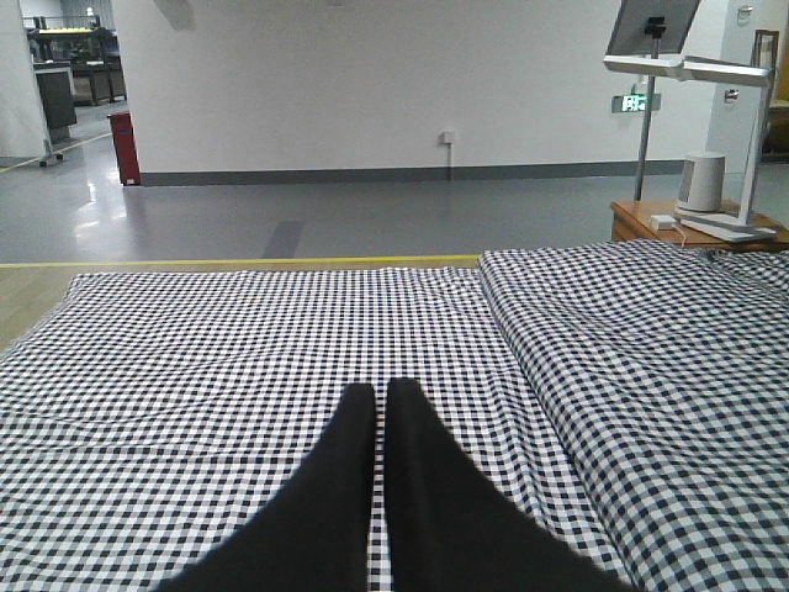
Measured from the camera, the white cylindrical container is 1844 millimetres away.
